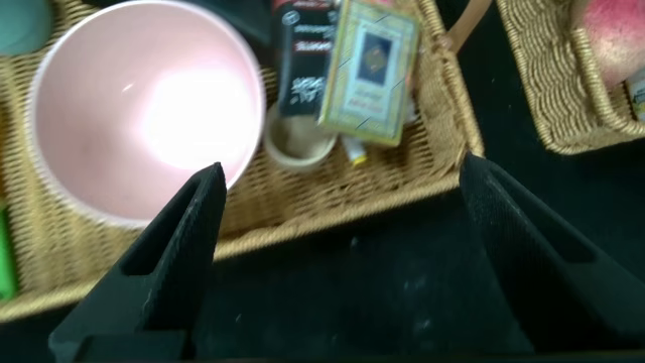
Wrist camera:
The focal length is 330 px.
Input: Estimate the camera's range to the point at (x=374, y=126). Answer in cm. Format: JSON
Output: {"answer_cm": 23.0}
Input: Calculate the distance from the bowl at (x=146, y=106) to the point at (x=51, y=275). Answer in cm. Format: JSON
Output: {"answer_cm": 16.0}
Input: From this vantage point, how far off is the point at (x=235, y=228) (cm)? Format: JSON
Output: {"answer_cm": 27.3}
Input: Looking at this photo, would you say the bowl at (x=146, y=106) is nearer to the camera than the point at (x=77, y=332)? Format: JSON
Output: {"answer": false}
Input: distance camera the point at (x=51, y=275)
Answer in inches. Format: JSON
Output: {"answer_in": 10.4}
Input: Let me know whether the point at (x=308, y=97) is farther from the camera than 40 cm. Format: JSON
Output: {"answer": false}
